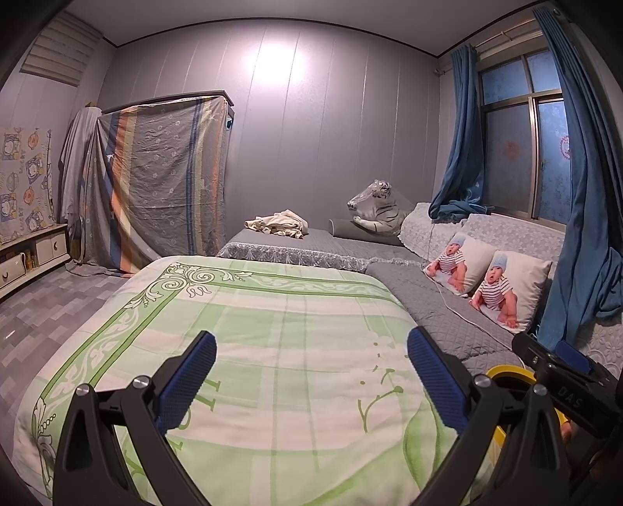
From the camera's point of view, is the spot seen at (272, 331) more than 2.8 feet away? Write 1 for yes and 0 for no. 0
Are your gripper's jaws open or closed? My gripper's jaws are open.
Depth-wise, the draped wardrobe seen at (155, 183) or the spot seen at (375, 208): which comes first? Should be the draped wardrobe.
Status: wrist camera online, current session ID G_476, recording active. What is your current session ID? My current session ID is G_476.
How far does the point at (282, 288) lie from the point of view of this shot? Close to 2.0 feet.
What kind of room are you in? A bedroom
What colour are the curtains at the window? Blue
